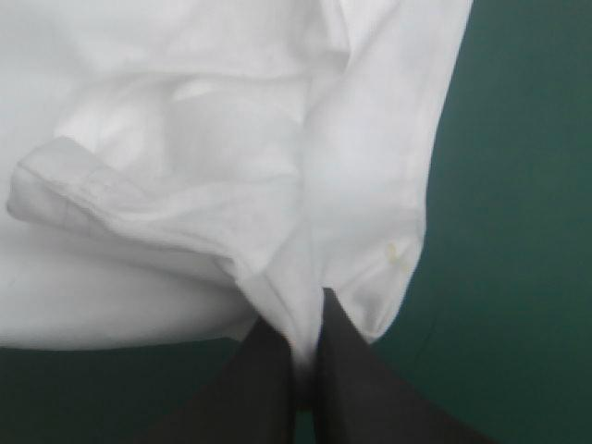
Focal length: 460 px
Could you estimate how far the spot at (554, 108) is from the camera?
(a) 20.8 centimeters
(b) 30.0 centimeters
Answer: a
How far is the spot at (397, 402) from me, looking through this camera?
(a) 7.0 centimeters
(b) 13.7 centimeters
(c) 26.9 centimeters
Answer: a
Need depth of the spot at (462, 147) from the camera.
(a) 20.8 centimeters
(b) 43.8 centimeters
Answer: a
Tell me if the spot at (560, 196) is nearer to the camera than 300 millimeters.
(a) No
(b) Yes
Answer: b
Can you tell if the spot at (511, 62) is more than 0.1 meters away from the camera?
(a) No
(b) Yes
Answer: b
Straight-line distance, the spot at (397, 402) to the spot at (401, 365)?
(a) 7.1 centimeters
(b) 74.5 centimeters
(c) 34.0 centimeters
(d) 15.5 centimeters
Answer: d
